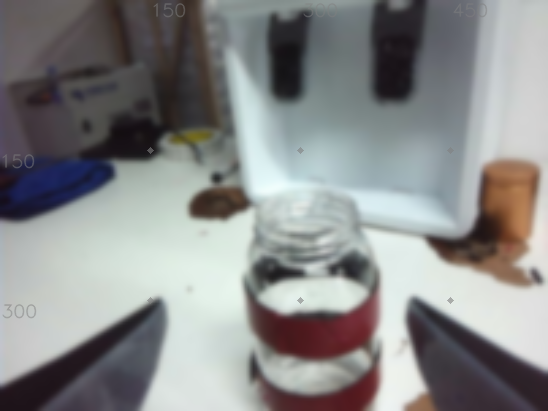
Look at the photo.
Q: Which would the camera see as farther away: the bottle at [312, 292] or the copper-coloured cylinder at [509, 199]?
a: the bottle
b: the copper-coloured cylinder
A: b: the copper-coloured cylinder
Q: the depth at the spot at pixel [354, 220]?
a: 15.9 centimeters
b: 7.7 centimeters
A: a: 15.9 centimeters
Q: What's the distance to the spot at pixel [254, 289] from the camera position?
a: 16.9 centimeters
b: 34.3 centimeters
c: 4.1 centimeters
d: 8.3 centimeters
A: a: 16.9 centimeters
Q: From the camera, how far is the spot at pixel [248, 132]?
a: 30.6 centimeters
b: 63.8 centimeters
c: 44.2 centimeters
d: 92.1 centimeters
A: c: 44.2 centimeters
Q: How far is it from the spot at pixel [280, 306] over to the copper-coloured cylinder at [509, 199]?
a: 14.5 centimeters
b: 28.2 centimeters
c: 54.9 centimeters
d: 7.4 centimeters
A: b: 28.2 centimeters
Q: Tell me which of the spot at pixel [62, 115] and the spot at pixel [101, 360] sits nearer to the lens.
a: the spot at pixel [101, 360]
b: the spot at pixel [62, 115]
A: a: the spot at pixel [101, 360]
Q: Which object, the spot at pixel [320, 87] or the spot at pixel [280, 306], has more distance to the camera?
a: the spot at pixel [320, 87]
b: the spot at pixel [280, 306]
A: a: the spot at pixel [320, 87]
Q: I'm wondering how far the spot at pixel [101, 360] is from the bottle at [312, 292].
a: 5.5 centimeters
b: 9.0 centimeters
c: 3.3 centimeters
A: b: 9.0 centimeters
